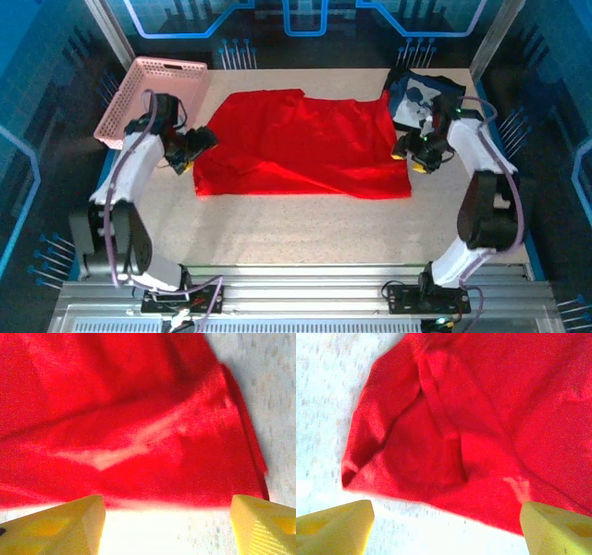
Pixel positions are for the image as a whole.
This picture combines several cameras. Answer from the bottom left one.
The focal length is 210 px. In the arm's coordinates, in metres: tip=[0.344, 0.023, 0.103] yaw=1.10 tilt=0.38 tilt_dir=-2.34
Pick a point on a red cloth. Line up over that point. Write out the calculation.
Red cloth: at (124, 429)
Going straight down, the gripper lands at: (206, 434)
Offset right in the picture ~ -0.075 m
Offset up in the picture ~ -0.005 m (measured in the arm's xy plane; from this camera angle, the point appears above the landing spot)
Picture right, in the arm's axes = (cos(yaw), sin(yaw)) = (cos(1.10), sin(1.10)) = (0.454, 0.891)
Picture up, in the arm's axes = (-sin(yaw), cos(yaw)) = (-0.891, 0.454)
Move = offset right * picture right + offset up * picture up = -0.075 * (0.454, 0.891) + (-0.005) * (-0.891, 0.454) = (-0.030, -0.069) m
Target = tip + move = (0.344, 0.023) + (-0.030, -0.069) = (0.314, -0.046) m
Length of the move = sqrt((-0.030)**2 + (-0.069)**2) = 0.075 m
Lined up before moving (within 0.02 m)? 0.075 >= 0.02, so no
